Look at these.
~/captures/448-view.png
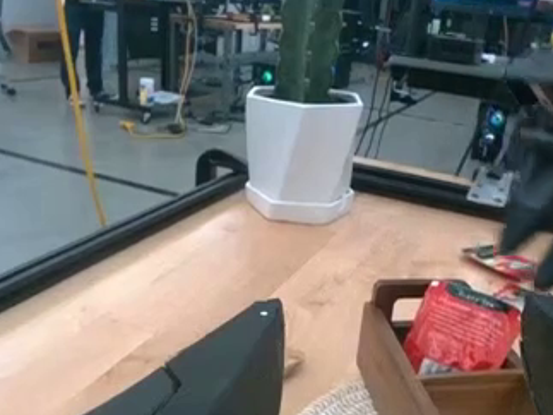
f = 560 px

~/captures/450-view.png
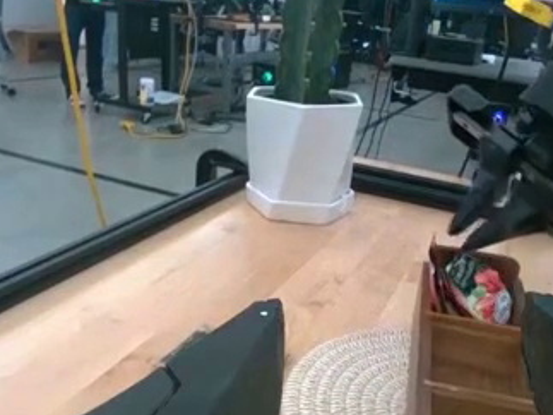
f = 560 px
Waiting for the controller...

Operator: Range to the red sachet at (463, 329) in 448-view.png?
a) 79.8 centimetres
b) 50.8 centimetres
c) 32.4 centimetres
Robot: c) 32.4 centimetres
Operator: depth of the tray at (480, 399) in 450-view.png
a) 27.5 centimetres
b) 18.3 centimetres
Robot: a) 27.5 centimetres
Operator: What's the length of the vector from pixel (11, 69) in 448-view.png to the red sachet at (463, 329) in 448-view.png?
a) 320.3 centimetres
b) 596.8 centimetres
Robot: b) 596.8 centimetres
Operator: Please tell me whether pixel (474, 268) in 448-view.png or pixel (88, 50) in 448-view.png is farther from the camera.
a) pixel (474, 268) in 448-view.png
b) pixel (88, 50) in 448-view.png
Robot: b) pixel (88, 50) in 448-view.png
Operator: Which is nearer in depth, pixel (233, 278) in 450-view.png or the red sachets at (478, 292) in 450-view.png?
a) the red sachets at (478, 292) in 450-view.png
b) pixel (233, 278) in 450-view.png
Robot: a) the red sachets at (478, 292) in 450-view.png
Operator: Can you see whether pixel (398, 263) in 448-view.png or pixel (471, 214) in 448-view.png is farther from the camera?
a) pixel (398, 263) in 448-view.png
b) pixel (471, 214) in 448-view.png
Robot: b) pixel (471, 214) in 448-view.png
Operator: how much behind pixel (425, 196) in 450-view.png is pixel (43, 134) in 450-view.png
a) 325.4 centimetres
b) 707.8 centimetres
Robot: a) 325.4 centimetres
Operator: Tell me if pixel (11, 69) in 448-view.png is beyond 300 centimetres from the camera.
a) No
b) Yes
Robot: b) Yes
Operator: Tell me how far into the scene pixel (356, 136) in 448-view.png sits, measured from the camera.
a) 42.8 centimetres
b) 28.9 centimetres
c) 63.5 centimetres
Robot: c) 63.5 centimetres
